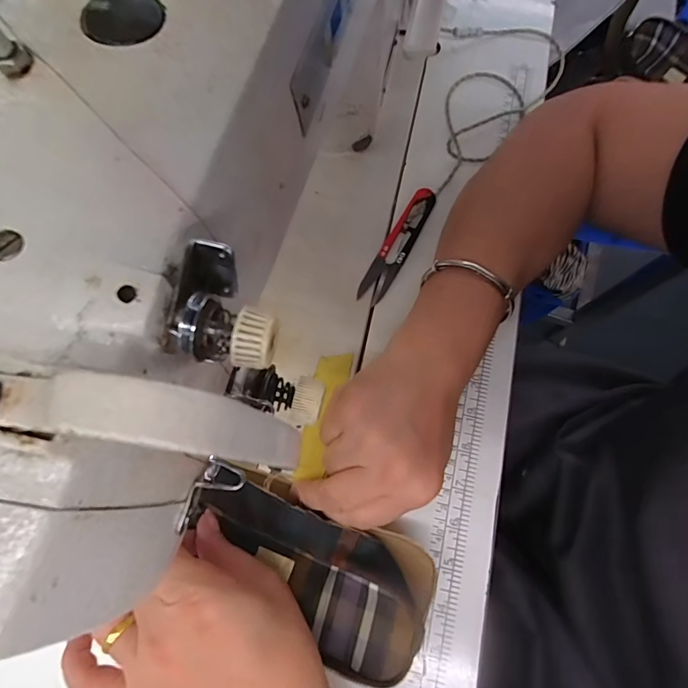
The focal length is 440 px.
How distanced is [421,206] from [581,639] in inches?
14.33

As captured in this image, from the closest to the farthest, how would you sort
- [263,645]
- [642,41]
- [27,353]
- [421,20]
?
[27,353] → [263,645] → [421,20] → [642,41]

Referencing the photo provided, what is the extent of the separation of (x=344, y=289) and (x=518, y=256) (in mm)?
128

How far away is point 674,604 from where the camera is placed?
0.798 ft

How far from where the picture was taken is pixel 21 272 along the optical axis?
9.6 cm

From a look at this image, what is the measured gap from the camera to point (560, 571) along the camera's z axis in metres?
0.36

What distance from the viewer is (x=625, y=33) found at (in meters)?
0.54

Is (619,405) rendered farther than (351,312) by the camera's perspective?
Yes

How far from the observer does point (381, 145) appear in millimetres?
377

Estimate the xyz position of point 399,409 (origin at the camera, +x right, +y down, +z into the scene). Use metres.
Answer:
(0.031, 0.036, 0.243)

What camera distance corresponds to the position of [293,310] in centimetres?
33.6

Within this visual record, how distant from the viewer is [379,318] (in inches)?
13.11

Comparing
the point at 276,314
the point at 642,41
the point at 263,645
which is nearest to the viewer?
the point at 263,645

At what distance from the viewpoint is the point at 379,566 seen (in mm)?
256

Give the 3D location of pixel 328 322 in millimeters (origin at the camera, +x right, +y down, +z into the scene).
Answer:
(-12, -16, 335)

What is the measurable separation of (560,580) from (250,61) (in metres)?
0.42

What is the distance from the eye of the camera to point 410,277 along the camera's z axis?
12.90 inches

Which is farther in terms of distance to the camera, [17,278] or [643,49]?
[643,49]

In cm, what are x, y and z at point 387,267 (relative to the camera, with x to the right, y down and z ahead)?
(3.4, -6.1, 34.5)

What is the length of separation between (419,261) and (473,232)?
0.166ft

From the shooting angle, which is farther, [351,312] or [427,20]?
[427,20]

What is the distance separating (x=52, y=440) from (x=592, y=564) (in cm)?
39.7

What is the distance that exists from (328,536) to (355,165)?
11.48 inches
